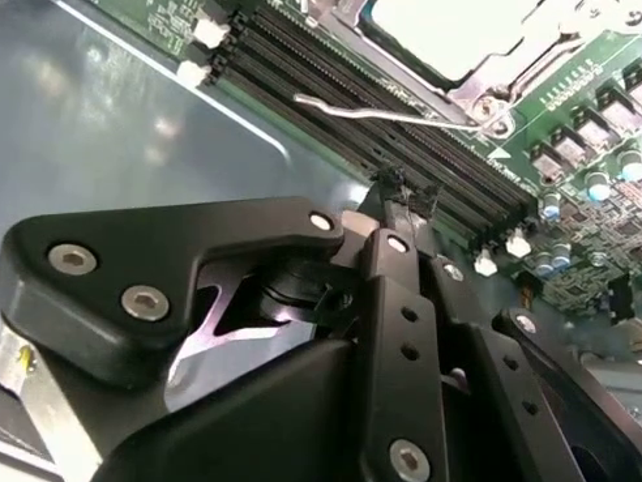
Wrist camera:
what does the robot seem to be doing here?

it looks like it's working on the slots of a computer motherboard with its gripper.

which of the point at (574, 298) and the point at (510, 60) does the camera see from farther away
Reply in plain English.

Seen from the camera, of the point at (574, 298) and the point at (510, 60) the further one is the point at (574, 298).

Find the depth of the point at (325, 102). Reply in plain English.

The point at (325, 102) lies at roughly 20.7 cm from the camera.

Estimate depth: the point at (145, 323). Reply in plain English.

Seen from the camera, the point at (145, 323) lies at a depth of 7.0 cm.

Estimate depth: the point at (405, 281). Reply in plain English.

The point at (405, 281) sits 10.7 cm from the camera.

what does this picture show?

a black robotic gripper reaching over a green circuit board with long dark slots, next to a shiny grey metal surface.

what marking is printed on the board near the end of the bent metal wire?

a small white triangle

